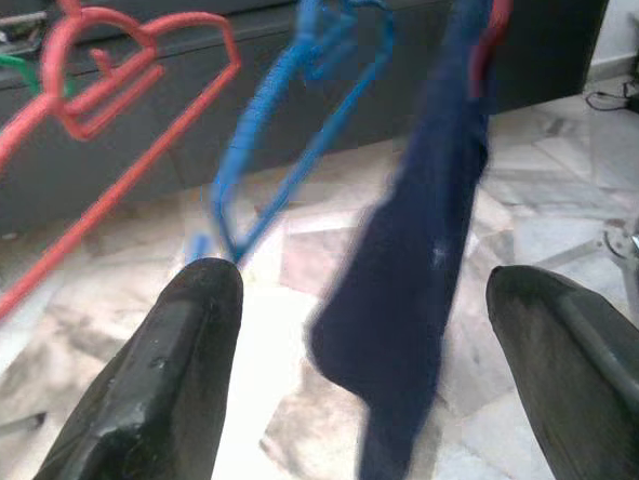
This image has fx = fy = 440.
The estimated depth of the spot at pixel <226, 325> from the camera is 8 centimetres.
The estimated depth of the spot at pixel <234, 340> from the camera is 9 centimetres.
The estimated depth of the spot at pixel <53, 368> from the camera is 95 centimetres.
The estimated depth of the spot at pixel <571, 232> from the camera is 107 centimetres.
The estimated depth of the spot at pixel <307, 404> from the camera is 82 centimetres.
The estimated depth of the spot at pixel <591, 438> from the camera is 7 centimetres.
